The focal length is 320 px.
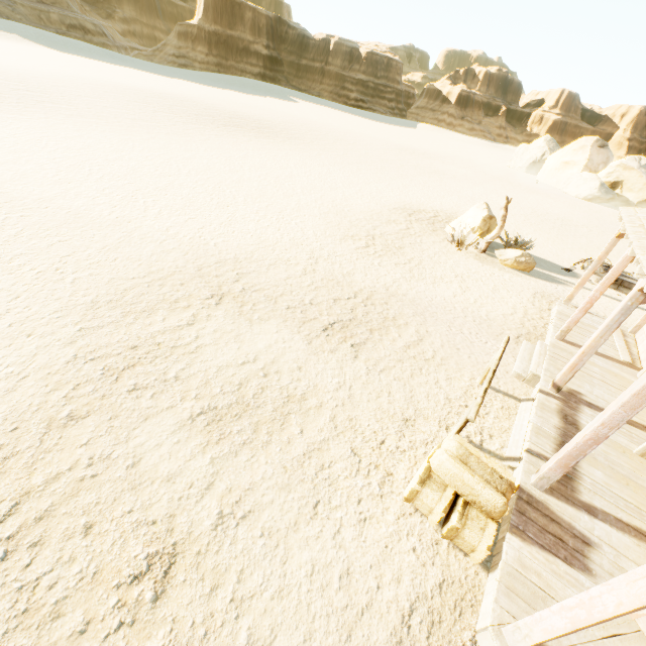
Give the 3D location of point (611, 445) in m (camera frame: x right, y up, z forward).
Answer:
(5.05, -2.15, 5.66)

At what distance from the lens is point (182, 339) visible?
20.5 feet

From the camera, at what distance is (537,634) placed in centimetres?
290

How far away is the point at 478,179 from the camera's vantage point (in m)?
31.1

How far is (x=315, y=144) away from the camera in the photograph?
28.0 m

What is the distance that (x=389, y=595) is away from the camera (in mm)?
3682

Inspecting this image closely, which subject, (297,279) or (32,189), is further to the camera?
(32,189)

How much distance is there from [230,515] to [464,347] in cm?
632

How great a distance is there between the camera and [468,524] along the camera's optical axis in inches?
160

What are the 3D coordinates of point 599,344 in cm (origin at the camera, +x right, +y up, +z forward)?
(491, -39, 575)

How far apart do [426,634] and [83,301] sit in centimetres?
770

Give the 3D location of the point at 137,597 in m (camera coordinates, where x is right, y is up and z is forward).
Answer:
(-1.87, -2.76, 3.26)

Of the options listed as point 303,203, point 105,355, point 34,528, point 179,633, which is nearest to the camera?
point 179,633

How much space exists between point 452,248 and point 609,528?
1100cm

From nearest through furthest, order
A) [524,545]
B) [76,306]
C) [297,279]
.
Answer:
[524,545] → [76,306] → [297,279]

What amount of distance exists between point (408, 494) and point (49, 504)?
4.37 metres

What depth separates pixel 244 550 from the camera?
374 centimetres

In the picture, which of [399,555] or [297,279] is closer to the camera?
[399,555]

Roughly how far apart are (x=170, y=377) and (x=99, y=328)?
187 centimetres

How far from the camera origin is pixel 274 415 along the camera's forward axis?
5285 mm

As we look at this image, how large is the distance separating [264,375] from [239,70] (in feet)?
310

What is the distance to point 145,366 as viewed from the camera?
5551mm
